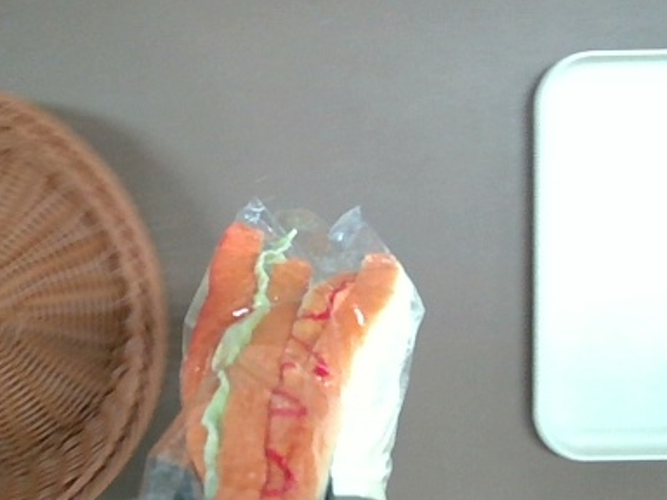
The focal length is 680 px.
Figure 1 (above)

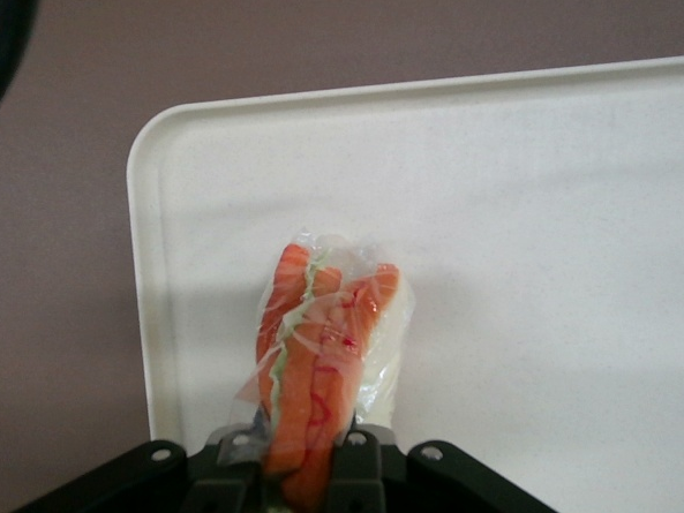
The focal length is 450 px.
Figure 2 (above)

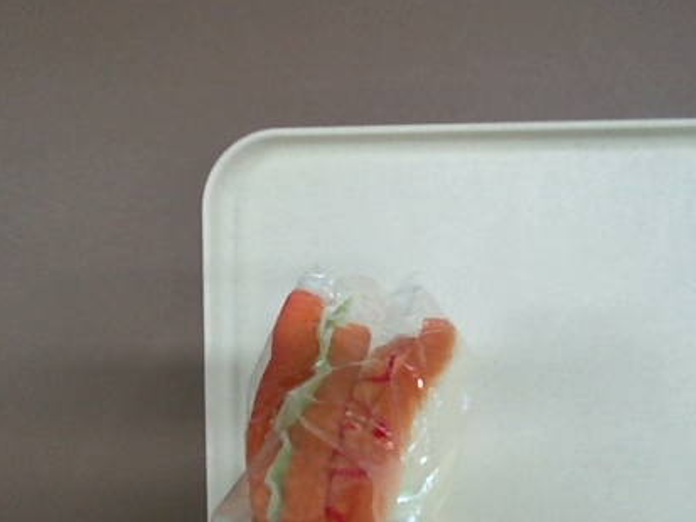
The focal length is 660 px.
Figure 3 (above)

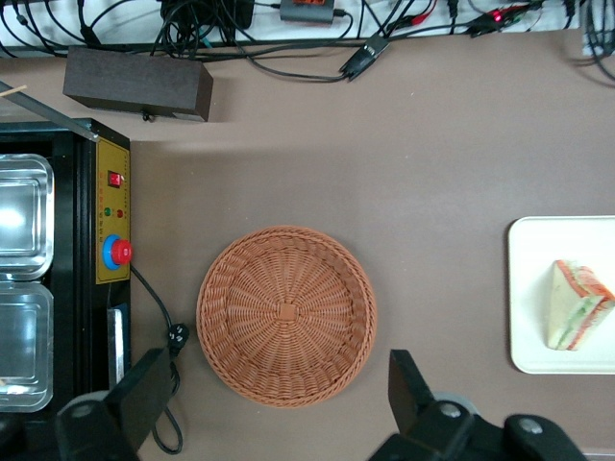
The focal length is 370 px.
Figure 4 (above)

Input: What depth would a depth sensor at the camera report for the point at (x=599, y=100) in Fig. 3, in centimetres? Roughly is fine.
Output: 28 centimetres.
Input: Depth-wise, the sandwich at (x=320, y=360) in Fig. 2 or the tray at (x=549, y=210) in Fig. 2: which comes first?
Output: The sandwich.
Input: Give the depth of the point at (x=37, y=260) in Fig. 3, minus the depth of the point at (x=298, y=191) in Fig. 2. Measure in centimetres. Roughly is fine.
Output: 10 centimetres.
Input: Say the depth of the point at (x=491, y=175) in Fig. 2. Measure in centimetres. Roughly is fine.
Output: 21 centimetres.
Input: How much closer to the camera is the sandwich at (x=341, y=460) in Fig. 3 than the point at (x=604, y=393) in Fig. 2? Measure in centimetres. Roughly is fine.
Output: 8 centimetres.
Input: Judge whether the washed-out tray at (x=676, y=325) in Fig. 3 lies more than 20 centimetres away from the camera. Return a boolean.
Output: True
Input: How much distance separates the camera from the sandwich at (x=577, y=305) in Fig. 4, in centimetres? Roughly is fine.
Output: 55 centimetres.
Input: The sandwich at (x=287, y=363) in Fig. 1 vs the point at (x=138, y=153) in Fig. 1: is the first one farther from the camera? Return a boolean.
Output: False
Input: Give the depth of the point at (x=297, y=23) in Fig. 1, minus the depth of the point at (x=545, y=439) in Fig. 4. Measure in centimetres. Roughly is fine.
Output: 35 centimetres.
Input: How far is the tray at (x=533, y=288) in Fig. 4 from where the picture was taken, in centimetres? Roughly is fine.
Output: 63 centimetres.
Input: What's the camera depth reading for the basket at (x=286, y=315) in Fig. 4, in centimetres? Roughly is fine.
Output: 64 centimetres.
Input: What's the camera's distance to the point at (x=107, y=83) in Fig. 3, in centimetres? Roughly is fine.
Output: 31 centimetres.
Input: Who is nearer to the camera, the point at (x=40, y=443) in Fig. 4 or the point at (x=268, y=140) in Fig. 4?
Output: The point at (x=40, y=443) in Fig. 4.
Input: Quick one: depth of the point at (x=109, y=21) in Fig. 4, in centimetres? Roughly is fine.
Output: 69 centimetres.
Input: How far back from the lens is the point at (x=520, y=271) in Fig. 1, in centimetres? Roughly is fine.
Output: 45 centimetres.
